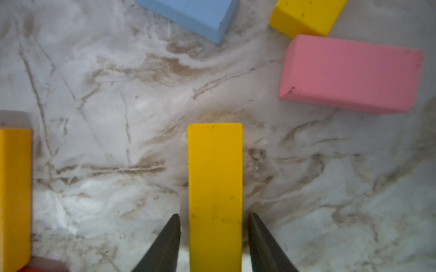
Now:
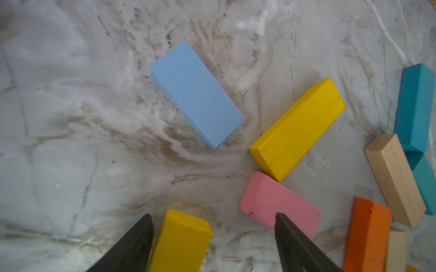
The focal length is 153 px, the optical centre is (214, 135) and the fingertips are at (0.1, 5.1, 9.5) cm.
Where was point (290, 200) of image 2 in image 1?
[354, 51]
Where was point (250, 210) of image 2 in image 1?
[290, 86]
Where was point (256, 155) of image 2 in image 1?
[278, 19]
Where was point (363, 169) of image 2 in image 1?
out of view
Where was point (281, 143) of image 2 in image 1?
out of view
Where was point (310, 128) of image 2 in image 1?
out of view
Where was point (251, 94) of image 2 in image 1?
out of view
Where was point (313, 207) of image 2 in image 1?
[403, 49]
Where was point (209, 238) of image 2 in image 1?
[241, 132]
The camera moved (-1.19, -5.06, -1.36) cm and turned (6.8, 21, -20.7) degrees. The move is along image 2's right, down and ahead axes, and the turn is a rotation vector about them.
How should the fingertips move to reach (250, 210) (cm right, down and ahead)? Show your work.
Same point in image 1: (290, 86)
Lens distortion: small, but non-square pixels can throw off triangulation
Depth: about 10.2 cm
Right of the camera: about 2.4 cm
Down from the camera: about 4.7 cm
Offset = (right, down, depth) - fingertips = (2.4, 4.7, 10.2) - (0.1, 5.1, 9.5) = (2.3, -0.4, 0.7) cm
Is that point where the fingertips would close? maybe
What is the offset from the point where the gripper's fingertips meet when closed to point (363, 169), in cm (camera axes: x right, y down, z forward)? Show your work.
Same point in image 1: out of view, so can't triangulate
Depth: about 15.7 cm
Right of the camera: about 15.3 cm
Down from the camera: about 3.3 cm
Offset = (right, down, depth) - fingertips = (15.3, 3.3, 15.7) - (0.1, 5.1, 9.5) = (15.2, -1.8, 6.2) cm
Is that point where the fingertips would close? no
